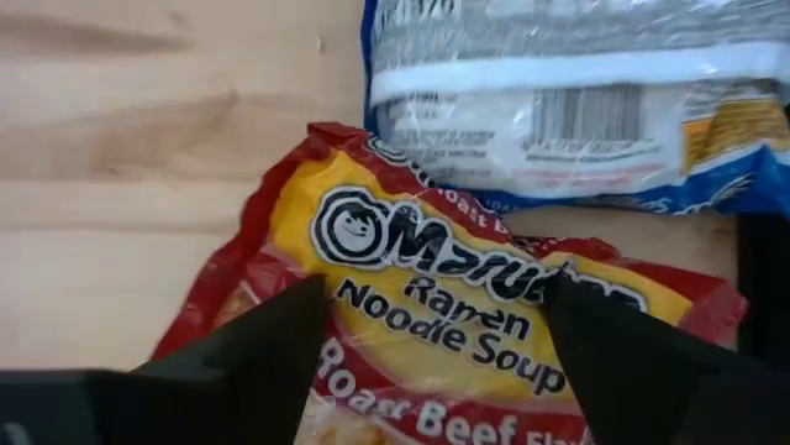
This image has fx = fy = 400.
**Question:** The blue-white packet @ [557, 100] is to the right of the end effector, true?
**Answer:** yes

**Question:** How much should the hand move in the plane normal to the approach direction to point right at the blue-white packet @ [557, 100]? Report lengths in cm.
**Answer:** 3.3 right, 4.9 up

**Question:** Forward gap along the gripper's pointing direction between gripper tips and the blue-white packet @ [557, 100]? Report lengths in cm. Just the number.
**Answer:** 2.2

